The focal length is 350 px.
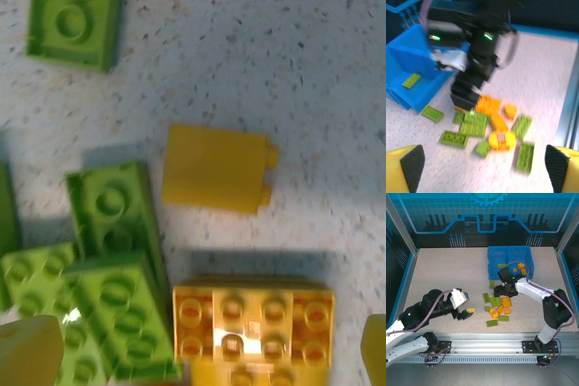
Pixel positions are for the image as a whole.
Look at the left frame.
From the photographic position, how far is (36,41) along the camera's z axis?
14.1cm

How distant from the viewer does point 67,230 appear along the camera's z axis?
162mm

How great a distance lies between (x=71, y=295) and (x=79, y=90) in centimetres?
8.6

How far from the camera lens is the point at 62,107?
0.155m

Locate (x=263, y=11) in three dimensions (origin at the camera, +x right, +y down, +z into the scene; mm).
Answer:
(28, -72, 139)

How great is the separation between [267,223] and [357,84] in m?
0.067

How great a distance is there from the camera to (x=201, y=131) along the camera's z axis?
0.438 ft

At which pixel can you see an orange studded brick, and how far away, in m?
(254, 323), 0.135 m

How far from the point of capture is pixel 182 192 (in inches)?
5.40

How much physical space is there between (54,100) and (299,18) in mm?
108

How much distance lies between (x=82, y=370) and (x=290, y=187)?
0.117 metres

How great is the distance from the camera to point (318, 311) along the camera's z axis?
132mm

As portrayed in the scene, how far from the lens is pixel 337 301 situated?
0.149 metres

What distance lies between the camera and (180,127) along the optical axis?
5.29 inches

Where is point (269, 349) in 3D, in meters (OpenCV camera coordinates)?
(0.030, 0.062, 0.135)
